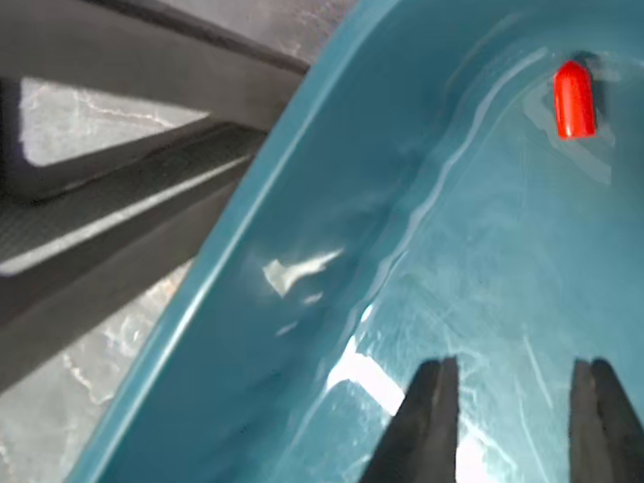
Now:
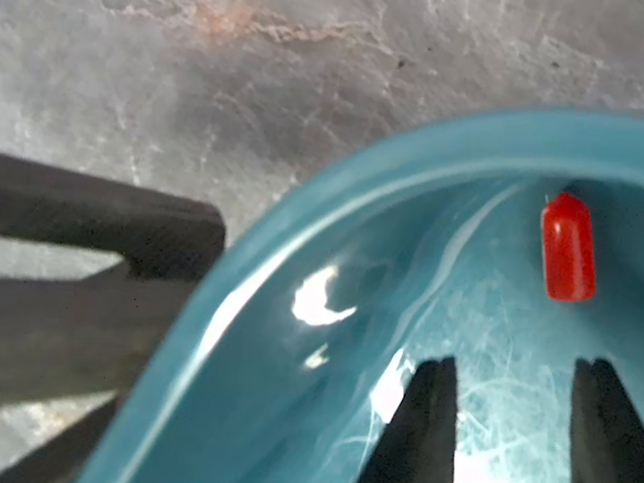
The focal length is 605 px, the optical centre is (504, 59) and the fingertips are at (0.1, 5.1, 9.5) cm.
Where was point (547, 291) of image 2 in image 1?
[559, 139]
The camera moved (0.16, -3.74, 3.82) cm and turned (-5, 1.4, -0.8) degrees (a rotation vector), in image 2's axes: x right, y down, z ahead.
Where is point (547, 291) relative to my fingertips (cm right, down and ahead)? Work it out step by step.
In image 1: (559, 139)
Lens distortion: small
Without the rotation = (559, 139) rotated by (5, -1.4, 0.8) degrees = (543, 86)
Parallax in y = 86 - 291 = -205 px
Pixels from centre = 86 - 59 = 27 px
Depth = (focal length · move down - pixels from centre · move ahead) / parallax = (605 · (-3.74) - 27 · 3.82) / (-205) = (-2262.7 - 103.14) / (-205) = -2365.84 / (-205) = 11.5 cm
Right of the camera ≈ 0.8 cm
Down from the camera ≈ 4.1 cm
Offset = (right, down, depth) - fingertips = (0.8, 4.1, 11.5) - (0.1, 5.1, 9.5) = (0.7, -1.0, 2.0) cm
Between the fingers? no
